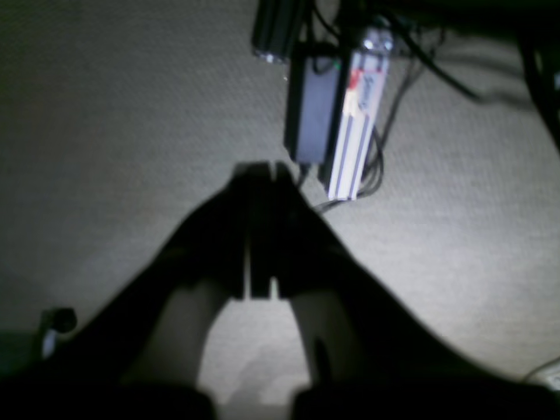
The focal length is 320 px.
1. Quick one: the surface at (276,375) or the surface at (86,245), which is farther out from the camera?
the surface at (276,375)
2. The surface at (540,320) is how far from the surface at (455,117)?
~84.9 centimeters
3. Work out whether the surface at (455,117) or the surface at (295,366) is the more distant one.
the surface at (295,366)
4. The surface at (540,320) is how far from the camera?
~107.1 centimeters
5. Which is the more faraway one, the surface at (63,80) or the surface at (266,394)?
the surface at (266,394)
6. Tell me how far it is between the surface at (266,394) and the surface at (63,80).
~127.5 centimeters
